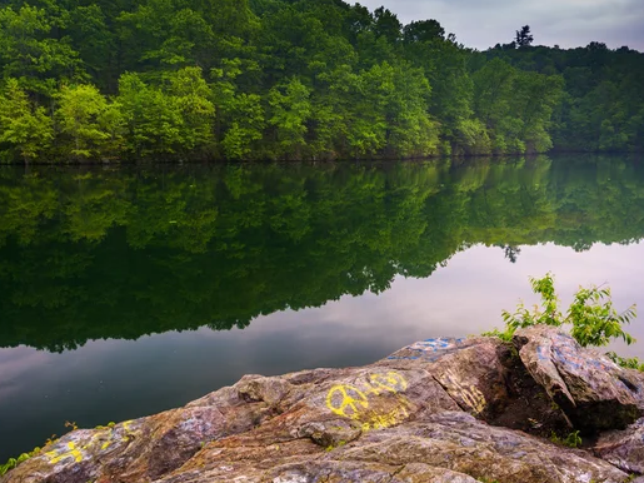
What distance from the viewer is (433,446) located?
4403mm

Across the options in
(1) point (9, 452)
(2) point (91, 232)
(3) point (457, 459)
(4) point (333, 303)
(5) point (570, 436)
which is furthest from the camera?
(2) point (91, 232)

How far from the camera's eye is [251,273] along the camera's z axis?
1654 centimetres

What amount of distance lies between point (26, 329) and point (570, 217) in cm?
2987

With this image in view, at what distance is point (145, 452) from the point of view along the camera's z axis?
5.97m

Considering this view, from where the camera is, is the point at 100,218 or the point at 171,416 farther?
the point at 100,218

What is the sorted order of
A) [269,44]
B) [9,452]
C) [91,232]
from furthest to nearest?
[269,44]
[91,232]
[9,452]

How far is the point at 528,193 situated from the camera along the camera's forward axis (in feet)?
130

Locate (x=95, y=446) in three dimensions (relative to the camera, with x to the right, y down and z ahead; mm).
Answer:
(-2939, 2655, 6272)

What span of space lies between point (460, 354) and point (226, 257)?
496 inches

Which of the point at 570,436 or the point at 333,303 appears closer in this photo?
the point at 570,436

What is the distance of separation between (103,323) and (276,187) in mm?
26715

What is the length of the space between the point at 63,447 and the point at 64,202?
2546cm

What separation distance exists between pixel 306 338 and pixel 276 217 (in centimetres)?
1504

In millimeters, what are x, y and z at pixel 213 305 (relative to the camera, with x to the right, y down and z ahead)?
(-3083, 1824, 13640)

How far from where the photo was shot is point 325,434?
17.0ft

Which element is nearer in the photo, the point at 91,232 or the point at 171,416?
the point at 171,416

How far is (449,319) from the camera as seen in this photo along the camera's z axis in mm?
13238

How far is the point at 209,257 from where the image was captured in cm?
1823

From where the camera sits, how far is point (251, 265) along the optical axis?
17404 mm

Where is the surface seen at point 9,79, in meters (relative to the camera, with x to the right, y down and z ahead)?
(-30.60, -15.86, 47.17)

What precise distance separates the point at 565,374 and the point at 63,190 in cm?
3389

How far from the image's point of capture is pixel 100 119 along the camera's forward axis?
48048mm
